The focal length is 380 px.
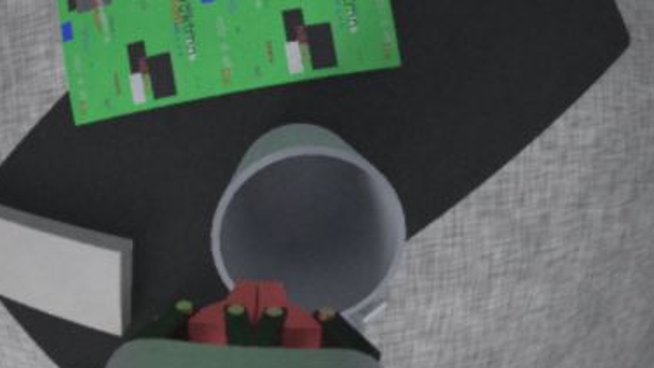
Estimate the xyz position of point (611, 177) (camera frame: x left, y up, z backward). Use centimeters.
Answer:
(-24.0, 0.1, -25.8)

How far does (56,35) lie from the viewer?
0.18m

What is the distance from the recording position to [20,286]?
20.1 centimetres

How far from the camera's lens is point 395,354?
0.27 metres

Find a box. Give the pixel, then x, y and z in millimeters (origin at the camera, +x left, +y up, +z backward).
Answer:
[47,264], at (182, -57, -199)

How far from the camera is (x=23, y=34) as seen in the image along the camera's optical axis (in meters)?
0.18

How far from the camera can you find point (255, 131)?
215 millimetres

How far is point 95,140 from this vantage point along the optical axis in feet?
0.67

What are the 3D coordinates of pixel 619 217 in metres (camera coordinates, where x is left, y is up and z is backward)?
(-0.264, -0.033, -0.270)

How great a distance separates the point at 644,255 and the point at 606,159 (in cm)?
13.7

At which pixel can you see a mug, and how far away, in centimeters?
(309, 222), 22.9 centimeters

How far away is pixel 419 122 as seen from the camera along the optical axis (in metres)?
0.23

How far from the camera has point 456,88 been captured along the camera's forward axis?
0.22 meters
